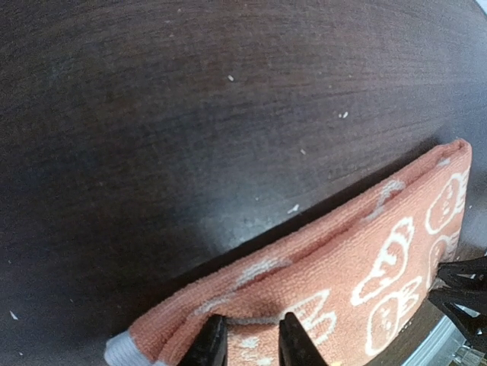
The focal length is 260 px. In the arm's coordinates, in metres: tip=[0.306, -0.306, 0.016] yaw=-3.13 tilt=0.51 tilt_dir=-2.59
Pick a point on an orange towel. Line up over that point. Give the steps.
Orange towel: at (354, 274)
Going straight down, the gripper lands at: (252, 323)
Error right in the image: about 0.053 m
Error up in the image: about 0.010 m
Image right, in the arm's axes = (cos(yaw), sin(yaw)) = (cos(-3.13), sin(-3.13)) = (-1.000, -0.012)
Image up, in the arm's axes = (-sin(yaw), cos(yaw)) = (0.012, -1.000)
Move = error right * image right + error up * image up = 0.053 * (-1.000, -0.012) + 0.010 * (0.012, -1.000) = (-0.053, -0.011) m
Goal = tip + move = (0.306, -0.306) + (-0.053, -0.011) = (0.253, -0.317) m
Length of the move = sqrt((-0.053)^2 + (-0.011)^2) = 0.054 m
Lined up to begin with (within 0.02 m)? 0.054 >= 0.02, so no
